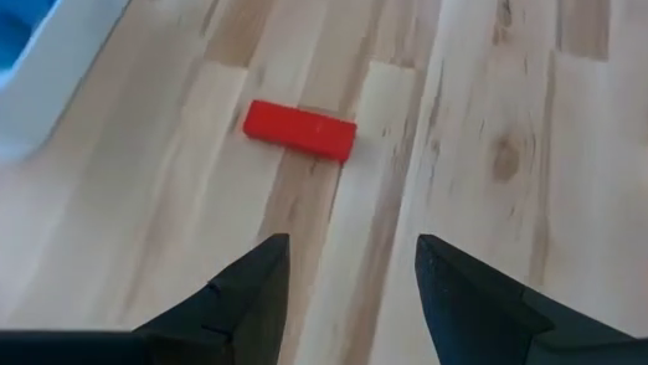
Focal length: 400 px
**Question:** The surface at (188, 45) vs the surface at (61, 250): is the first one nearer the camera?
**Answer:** No.

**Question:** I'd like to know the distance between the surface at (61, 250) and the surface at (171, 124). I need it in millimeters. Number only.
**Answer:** 112

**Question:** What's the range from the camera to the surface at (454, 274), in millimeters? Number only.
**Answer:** 83

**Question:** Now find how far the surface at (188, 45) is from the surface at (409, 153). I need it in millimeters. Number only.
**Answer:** 192

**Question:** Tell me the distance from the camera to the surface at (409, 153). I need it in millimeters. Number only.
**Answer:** 285

